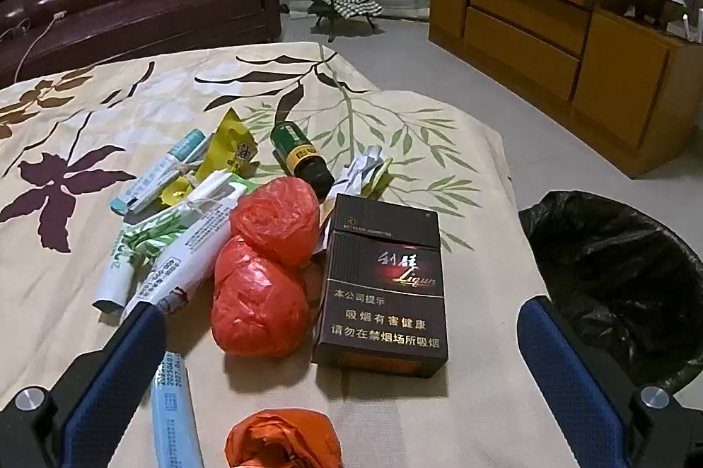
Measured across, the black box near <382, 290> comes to 0.055 m.
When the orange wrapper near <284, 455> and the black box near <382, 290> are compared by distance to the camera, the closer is the orange wrapper.
